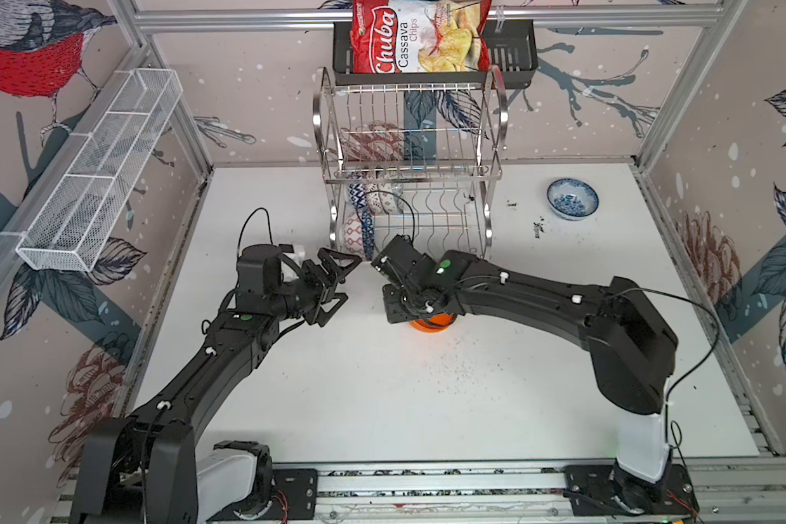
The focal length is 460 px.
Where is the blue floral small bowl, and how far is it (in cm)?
(569, 198), 114.6 cm
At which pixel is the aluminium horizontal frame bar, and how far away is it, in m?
(144, 14), 0.959 m
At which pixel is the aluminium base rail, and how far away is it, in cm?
(448, 512), 73.1 cm
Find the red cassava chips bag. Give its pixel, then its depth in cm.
(415, 35), 90.3 cm
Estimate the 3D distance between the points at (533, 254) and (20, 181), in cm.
98.3
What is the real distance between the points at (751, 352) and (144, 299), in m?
1.264
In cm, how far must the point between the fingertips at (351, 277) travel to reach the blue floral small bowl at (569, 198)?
60.8
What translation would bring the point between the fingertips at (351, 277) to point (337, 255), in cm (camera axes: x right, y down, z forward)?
-1.9, -4.6, -5.2
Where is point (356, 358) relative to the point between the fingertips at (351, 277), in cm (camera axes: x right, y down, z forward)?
0.4, 16.7, 5.2
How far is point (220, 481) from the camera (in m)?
0.557
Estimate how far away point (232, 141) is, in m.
1.245
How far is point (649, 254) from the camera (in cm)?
106.0
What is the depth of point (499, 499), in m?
0.741
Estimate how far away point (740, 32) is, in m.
0.950
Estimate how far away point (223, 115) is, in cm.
118.6
